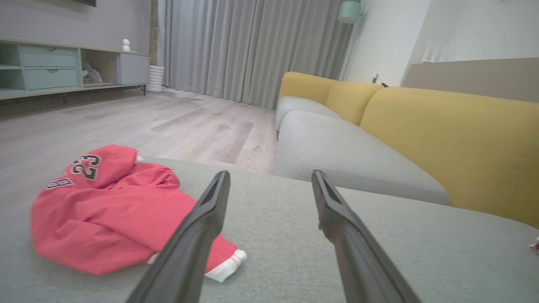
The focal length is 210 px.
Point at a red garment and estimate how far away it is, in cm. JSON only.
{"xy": [111, 208], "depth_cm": 19.8}
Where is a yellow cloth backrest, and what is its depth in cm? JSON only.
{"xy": [466, 135], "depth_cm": 71.0}
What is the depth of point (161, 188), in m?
0.26
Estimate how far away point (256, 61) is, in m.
3.33
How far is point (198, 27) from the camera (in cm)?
316.8
